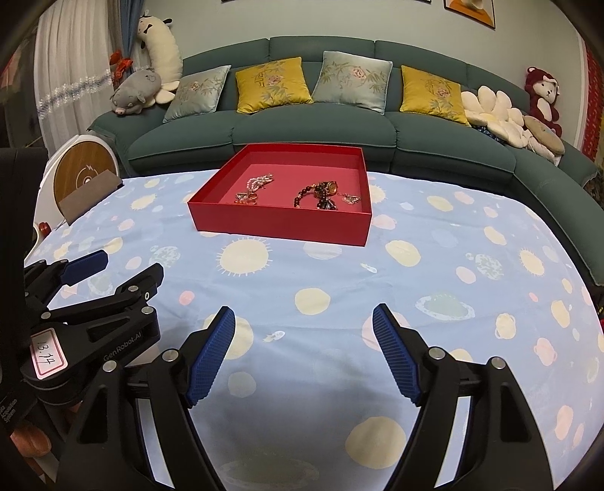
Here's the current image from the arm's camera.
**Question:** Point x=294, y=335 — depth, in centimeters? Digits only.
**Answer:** 20.1

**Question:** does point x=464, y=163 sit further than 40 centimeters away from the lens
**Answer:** Yes.

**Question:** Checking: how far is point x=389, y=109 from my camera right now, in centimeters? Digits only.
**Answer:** 109.7

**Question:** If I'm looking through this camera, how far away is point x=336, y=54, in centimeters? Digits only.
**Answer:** 103.5

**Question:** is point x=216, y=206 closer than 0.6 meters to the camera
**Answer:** Yes.

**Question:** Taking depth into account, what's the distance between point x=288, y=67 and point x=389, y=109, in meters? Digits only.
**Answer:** 0.649

